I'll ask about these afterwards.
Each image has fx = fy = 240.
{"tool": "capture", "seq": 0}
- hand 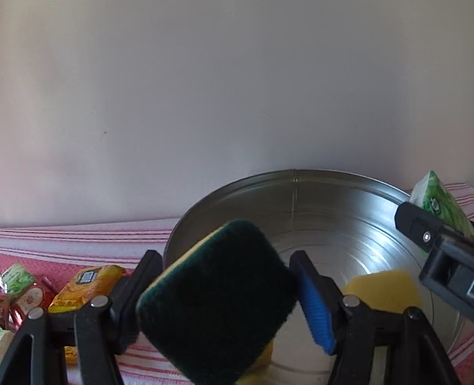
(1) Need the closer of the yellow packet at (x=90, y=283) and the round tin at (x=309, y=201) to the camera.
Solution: yellow packet
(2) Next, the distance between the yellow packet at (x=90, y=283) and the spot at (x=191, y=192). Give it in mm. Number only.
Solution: 182
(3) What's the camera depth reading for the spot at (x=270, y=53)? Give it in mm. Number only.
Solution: 242
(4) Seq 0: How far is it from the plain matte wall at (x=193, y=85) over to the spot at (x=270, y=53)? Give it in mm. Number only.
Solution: 98
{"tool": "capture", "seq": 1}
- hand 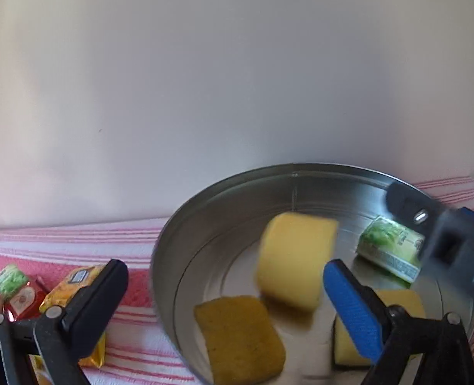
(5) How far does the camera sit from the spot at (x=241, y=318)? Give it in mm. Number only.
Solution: 146
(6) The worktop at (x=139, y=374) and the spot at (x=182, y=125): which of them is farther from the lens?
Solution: spot at (x=182, y=125)
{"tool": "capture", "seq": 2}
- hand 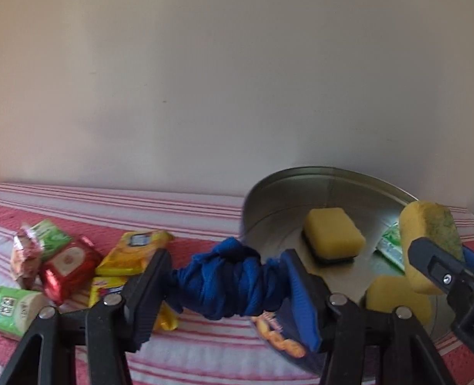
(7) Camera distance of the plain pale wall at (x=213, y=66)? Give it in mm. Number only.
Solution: 270
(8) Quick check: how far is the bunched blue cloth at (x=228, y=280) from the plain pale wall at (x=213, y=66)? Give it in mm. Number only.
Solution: 265
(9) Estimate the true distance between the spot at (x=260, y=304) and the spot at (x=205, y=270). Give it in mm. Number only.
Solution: 28
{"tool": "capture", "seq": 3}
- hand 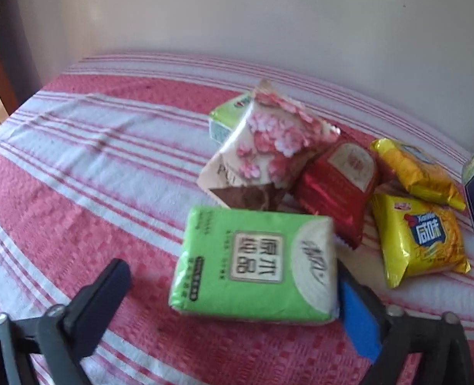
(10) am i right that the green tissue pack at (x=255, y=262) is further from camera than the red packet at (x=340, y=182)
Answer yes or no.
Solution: no
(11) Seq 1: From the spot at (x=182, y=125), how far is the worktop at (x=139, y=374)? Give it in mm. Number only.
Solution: 263
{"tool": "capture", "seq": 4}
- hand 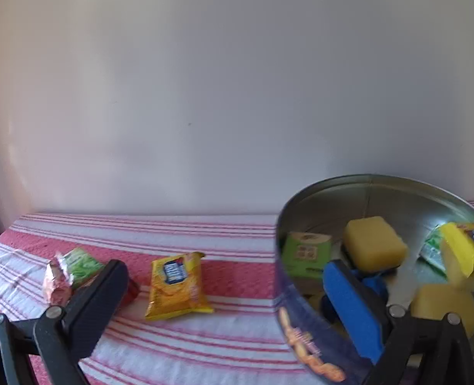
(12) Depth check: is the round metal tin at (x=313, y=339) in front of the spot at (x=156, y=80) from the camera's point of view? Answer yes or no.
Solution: yes
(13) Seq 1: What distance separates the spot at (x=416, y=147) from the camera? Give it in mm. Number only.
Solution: 298
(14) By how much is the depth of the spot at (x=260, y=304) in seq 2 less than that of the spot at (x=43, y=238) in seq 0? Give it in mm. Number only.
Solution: 200
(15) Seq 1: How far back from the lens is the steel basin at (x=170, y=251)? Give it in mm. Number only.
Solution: 184
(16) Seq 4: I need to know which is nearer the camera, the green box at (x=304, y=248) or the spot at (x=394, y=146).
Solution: green box at (x=304, y=248)
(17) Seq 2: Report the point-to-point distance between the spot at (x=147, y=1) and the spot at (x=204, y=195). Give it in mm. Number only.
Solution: 297
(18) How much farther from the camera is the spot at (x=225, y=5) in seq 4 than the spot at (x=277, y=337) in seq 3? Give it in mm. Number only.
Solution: 132
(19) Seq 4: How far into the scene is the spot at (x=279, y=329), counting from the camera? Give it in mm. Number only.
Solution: 174
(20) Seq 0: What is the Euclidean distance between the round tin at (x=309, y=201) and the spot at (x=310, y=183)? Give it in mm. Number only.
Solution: 24
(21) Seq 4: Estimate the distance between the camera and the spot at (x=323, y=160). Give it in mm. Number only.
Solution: 305
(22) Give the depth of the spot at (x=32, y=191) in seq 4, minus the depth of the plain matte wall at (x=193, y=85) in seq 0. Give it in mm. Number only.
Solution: 145
